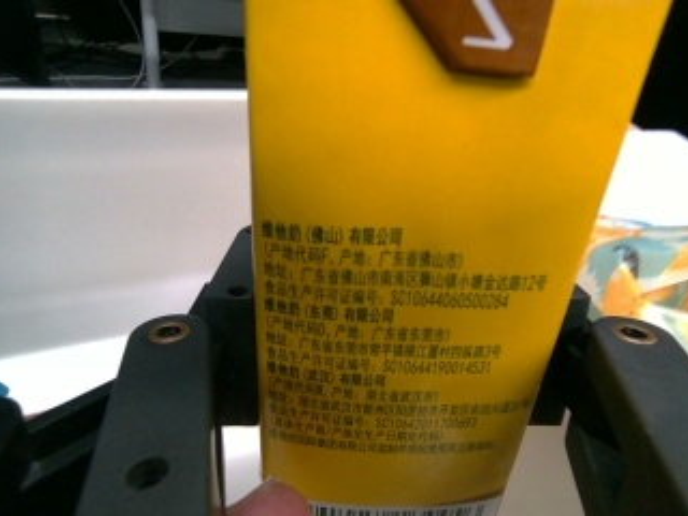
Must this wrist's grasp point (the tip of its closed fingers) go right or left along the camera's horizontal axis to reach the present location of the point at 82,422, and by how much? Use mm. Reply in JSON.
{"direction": "left", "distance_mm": 47}

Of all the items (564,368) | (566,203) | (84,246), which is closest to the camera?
(566,203)

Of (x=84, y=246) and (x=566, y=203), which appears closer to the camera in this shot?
(x=566, y=203)

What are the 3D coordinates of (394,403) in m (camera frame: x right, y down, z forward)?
(0.008, 0.023, 0.072)

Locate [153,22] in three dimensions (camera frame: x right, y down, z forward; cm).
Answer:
(-55.0, -68.1, 134.4)

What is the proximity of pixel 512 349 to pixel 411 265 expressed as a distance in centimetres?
2.2

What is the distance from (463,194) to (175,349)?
46mm

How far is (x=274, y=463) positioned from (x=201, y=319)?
0.029 m

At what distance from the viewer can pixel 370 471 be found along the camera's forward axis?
3.11 inches

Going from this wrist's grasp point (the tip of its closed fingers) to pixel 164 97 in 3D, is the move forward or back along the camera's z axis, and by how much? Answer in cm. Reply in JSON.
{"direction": "forward", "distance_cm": 3.4}

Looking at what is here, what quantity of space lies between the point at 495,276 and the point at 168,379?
4.6 cm

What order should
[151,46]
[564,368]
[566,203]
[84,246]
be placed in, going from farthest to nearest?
[151,46]
[84,246]
[564,368]
[566,203]

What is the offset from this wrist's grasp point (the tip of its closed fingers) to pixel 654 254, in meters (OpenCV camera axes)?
(0.096, -0.003, 0.047)

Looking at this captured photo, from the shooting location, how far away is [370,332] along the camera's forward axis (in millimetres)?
67

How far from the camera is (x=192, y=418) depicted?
55 millimetres

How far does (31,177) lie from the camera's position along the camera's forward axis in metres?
0.141

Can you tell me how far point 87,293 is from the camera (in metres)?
0.174

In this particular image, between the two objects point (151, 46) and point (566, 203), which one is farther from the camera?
point (151, 46)

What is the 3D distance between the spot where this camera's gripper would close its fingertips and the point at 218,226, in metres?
0.093

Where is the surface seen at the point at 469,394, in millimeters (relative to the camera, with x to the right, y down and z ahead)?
(20, 21, 72)

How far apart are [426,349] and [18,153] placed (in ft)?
0.441

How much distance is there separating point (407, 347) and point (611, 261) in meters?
0.122

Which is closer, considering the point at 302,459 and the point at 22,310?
the point at 302,459

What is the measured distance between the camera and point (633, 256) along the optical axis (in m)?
0.158

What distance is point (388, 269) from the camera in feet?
0.207

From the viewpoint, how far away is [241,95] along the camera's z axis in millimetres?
157

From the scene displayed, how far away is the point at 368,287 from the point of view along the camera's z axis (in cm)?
6.4
